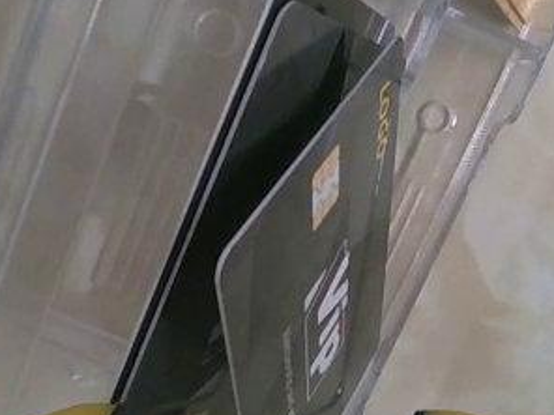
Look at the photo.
Which is closer to the camera if you compare the spot at pixel (221, 128) and the spot at pixel (105, 163)?
Answer:
the spot at pixel (221, 128)
Which is closer to the camera if you compare the spot at pixel (408, 242) and the spot at pixel (156, 346)?
Answer:
the spot at pixel (156, 346)
Which is closer to the camera if you compare the spot at pixel (543, 161) and the spot at pixel (276, 122)?
Answer:
the spot at pixel (276, 122)
What distance is the spot at pixel (543, 389) from the camera at?
Answer:
180 mm
If you stretched a string from the spot at pixel (276, 122) straight to the spot at pixel (221, 128), how long would it be?
Answer:
9 mm
How far off is the spot at pixel (408, 242) from the spot at pixel (105, 163)?
Answer:
72 mm
